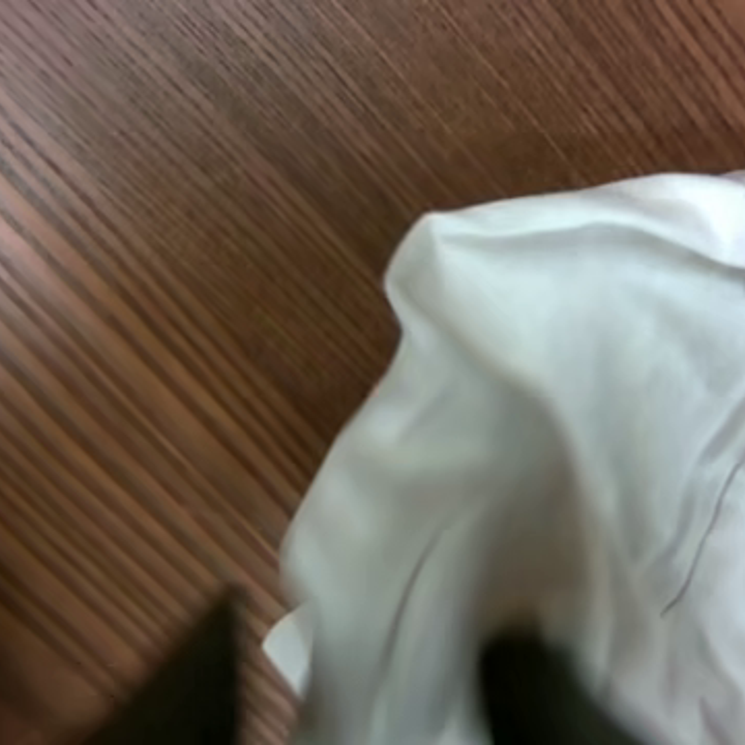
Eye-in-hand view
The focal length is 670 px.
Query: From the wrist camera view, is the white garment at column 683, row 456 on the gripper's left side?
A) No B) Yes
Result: A
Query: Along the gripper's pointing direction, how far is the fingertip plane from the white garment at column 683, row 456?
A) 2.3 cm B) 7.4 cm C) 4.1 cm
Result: B
